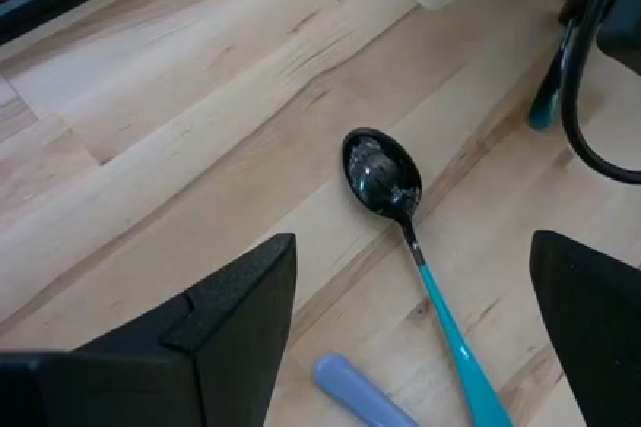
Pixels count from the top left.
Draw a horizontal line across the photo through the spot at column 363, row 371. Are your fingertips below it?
No.

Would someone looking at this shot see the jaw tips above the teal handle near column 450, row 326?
Yes.

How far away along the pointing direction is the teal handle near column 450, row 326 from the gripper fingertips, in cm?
Approx. 12.0cm.

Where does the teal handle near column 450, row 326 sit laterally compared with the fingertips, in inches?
1.3in right.

